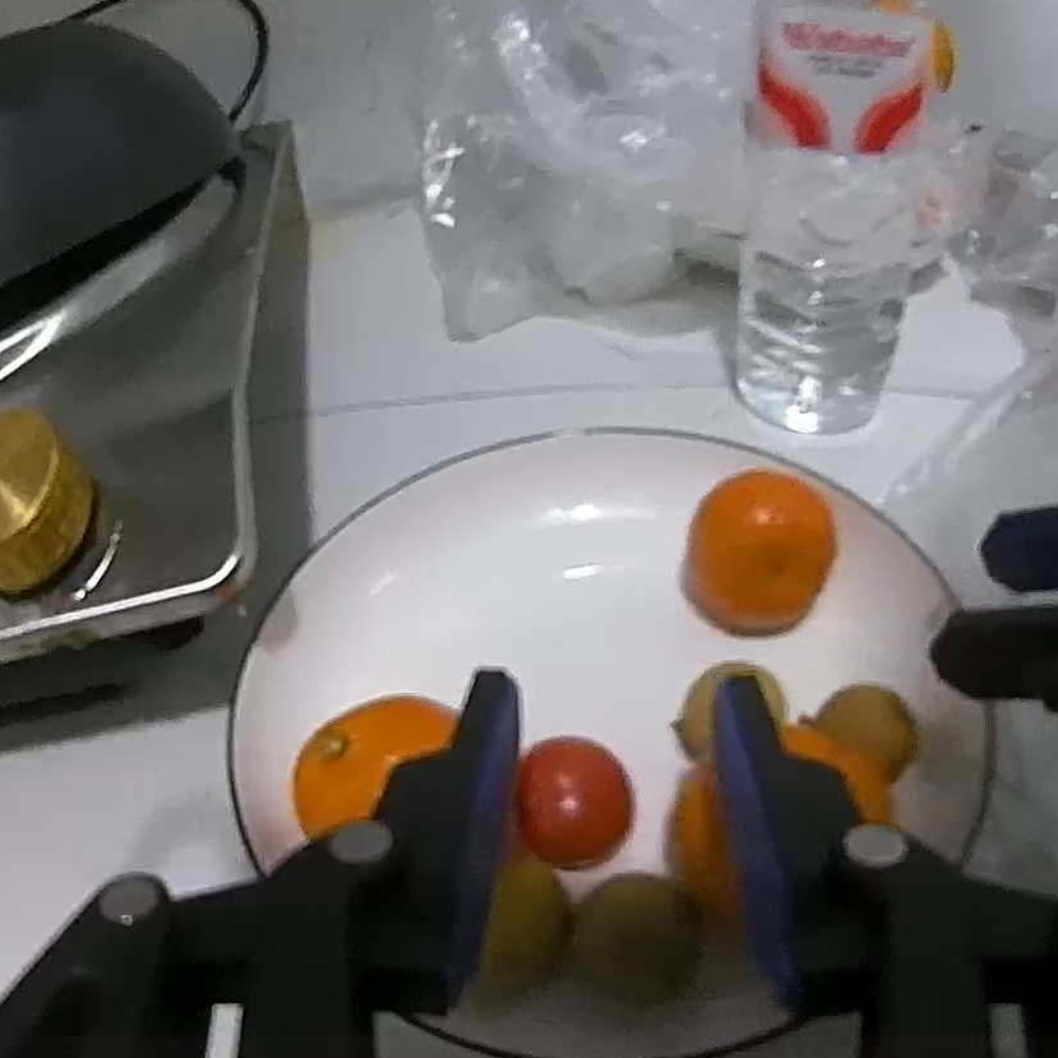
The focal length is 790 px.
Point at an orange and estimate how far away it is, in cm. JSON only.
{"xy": [758, 545], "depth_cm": 18.9}
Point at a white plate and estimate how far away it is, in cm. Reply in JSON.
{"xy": [532, 557], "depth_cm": 22.8}
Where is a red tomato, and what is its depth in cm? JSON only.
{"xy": [574, 804], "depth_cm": 14.6}
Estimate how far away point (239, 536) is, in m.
0.159
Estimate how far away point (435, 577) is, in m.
0.217
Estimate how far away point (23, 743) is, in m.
0.185
